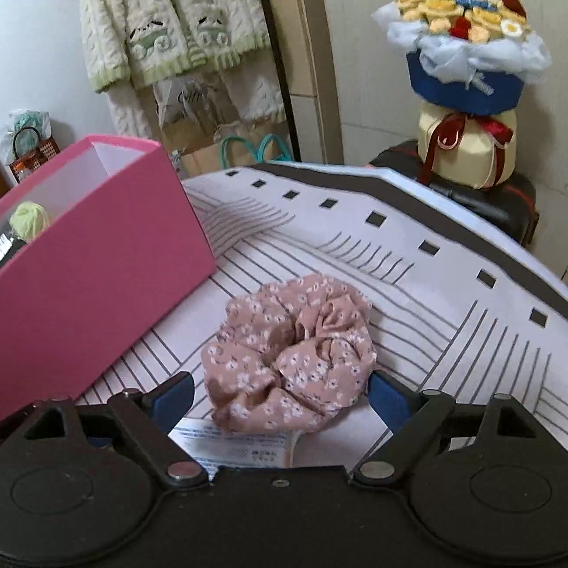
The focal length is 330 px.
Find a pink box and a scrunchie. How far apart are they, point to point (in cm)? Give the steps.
Pink box: pixel (79, 289), depth: about 17.3 cm
Scrunchie: pixel (289, 354), depth: about 16.2 cm
Difference in the image plane: about 13.2 cm
Depth difference = 17.3 - 16.2 = 1.1 cm
Distance = sqrt(difference in the image plane^2 + depth difference^2) = sqrt(13.2^2 + 1.1^2) = 13.2 cm
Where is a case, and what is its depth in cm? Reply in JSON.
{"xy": [499, 206], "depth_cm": 46.4}
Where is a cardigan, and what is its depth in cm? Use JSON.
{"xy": [167, 48], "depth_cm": 66.7}
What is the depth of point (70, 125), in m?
1.088
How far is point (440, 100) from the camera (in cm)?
39.2
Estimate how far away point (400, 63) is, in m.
0.572
